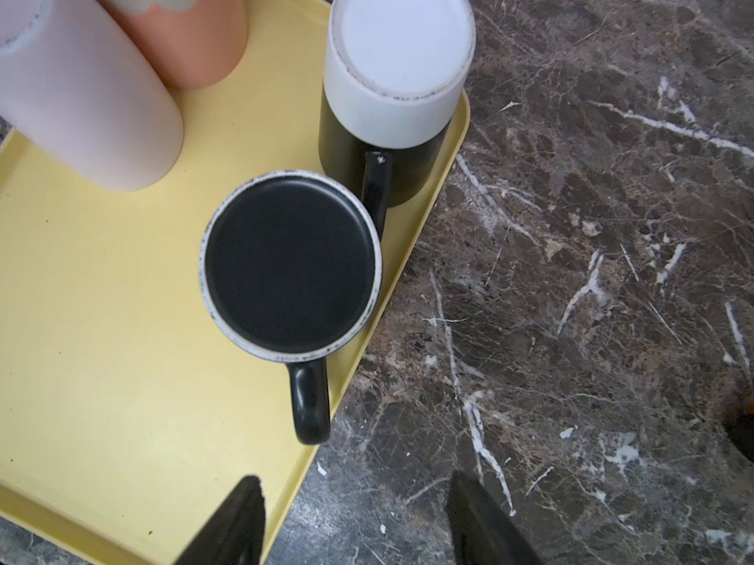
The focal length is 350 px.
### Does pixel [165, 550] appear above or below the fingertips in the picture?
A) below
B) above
A

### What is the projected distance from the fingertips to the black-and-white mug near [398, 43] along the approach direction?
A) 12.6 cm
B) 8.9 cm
A

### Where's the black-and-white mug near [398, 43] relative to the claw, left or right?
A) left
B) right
B

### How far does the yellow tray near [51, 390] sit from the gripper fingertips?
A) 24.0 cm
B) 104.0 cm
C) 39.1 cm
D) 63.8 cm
A

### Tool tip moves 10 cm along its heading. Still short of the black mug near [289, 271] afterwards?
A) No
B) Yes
A

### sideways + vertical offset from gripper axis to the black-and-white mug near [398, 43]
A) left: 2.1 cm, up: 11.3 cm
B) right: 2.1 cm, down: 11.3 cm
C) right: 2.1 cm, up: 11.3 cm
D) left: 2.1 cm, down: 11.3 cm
C

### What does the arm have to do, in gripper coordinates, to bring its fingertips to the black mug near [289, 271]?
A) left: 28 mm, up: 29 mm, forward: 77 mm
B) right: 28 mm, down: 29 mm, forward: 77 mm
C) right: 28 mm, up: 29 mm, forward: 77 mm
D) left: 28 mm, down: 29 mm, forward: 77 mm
A

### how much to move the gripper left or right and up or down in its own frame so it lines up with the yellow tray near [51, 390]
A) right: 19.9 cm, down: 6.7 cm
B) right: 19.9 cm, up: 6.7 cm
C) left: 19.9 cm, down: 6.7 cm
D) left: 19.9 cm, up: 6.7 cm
C

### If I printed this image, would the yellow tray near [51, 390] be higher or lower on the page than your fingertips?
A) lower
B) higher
B

